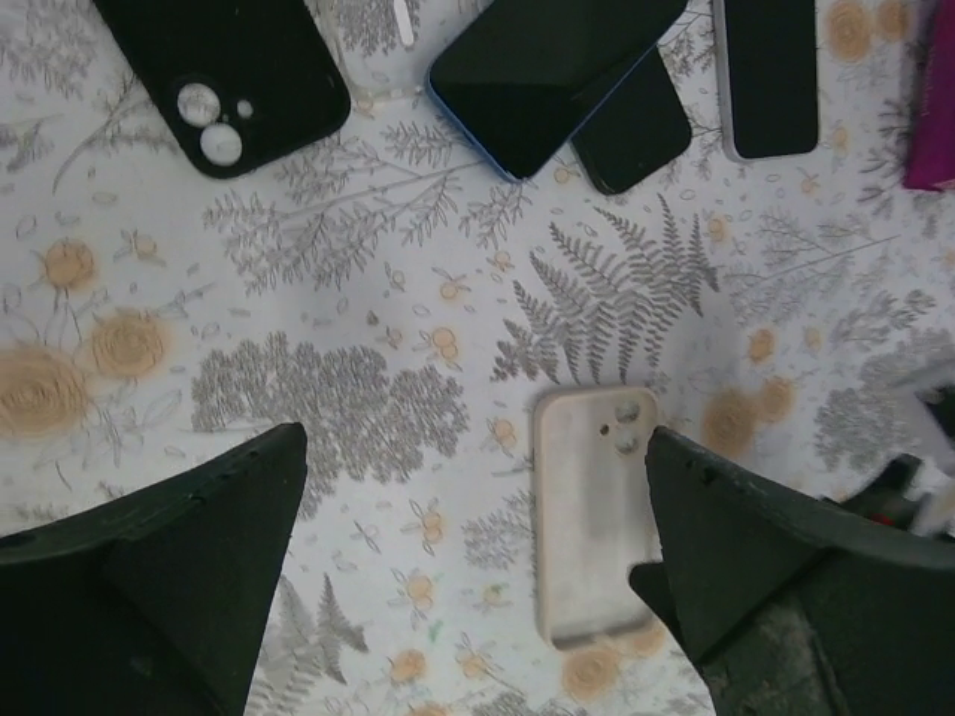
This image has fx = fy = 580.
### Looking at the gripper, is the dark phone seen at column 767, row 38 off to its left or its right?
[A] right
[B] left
A

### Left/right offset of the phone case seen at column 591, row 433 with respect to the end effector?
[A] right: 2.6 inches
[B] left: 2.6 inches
A

